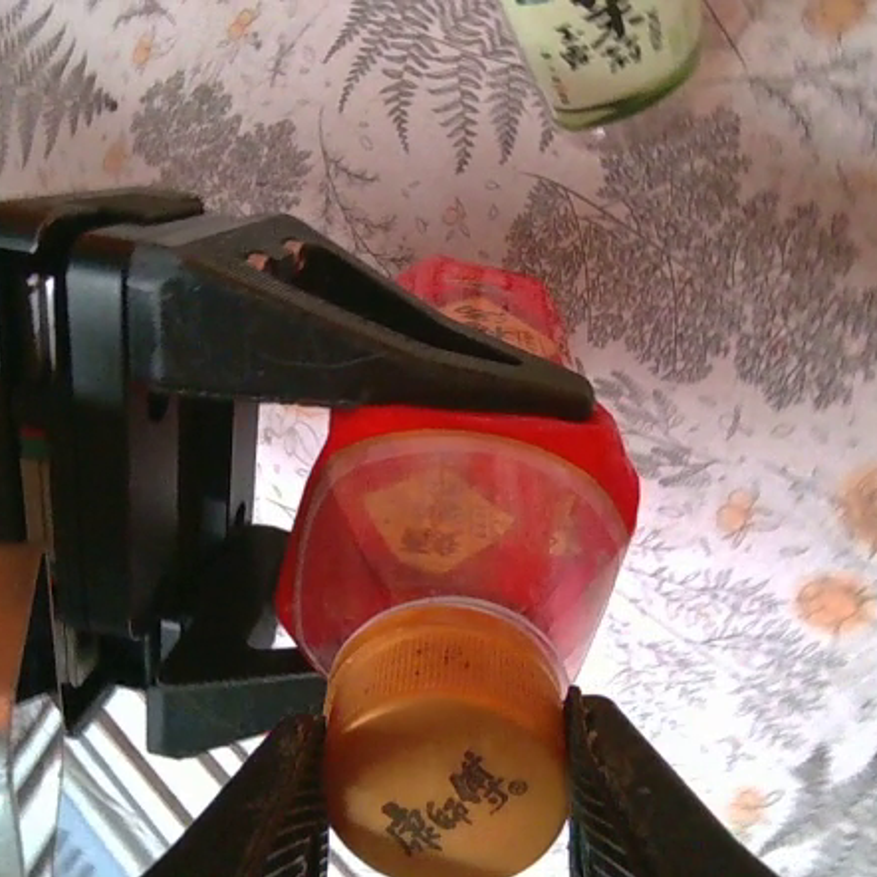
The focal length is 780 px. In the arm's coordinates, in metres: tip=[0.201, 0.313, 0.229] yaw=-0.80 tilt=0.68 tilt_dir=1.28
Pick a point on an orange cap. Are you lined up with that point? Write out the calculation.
Orange cap: pixel (447, 784)
Spot straight below the gripper: (441, 742)
Error right in the picture ≈ 0.005 m
Error up in the picture ≈ -0.002 m
Picture right, in the arm's axes = (cos(yaw), sin(yaw)) = (cos(-0.80), sin(-0.80)) = (0.697, -0.717)
Picture up, in the arm's axes = (-sin(yaw), cos(yaw)) = (0.717, 0.697)
Move = error right × picture right + error up × picture up = 0.005 × (0.697, -0.717) + (-0.002) × (0.717, 0.697) = (0.002, -0.005) m
Goal = tip + move = (0.201, 0.313) + (0.002, -0.005) = (0.203, 0.308) m
Length of the move = √(0.002² + (-0.005)²) = 0.005 m
Lined up (within 0.02 m)? 0.005 < 0.02, so yes
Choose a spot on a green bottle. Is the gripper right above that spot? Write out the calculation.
Green bottle: pixel (606, 58)
Spot straight below the gripper: (441, 742)
Error right in the picture ≈ 0.005 m
Error up in the picture ≈ 0.183 m
Picture right, in the arm's axes = (cos(yaw), sin(yaw)) = (cos(-0.80), sin(-0.80)) = (0.697, -0.717)
Picture up, in the arm's axes = (-sin(yaw), cos(yaw)) = (0.717, 0.697)
Move = error right × picture right + error up × picture up = 0.005 × (0.697, -0.717) + 0.183 × (0.717, 0.697) = (0.135, 0.124) m
Goal = tip + move = (0.201, 0.313) + (0.135, 0.124) = (0.336, 0.437) m
Length of the move = √(0.135² + 0.124²) = 0.183 m
Lined up (within 0.02 m)? 0.183 ≥ 0.02, so no
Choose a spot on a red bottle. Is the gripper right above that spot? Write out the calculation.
Red bottle: pixel (459, 540)
Spot straight below the gripper: (441, 742)
Error right in the picture ≈ -0.002 m
Error up in the picture ≈ 0.025 m
Picture right, in the arm's axes = (cos(yaw), sin(yaw)) = (cos(-0.80), sin(-0.80)) = (0.697, -0.717)
Picture up, in the arm's axes = (-sin(yaw), cos(yaw)) = (0.717, 0.697)
Move = error right × picture right + error up × picture up = -0.002 × (0.697, -0.717) + 0.025 × (0.717, 0.697) = (0.017, 0.019) m
Goal = tip + move = (0.201, 0.313) + (0.017, 0.019) = (0.218, 0.332) m
Length of the move = √(0.017² + 0.019²) = 0.025 m
Lined up (within 0.02 m)? 0.025 ≥ 0.02, so no
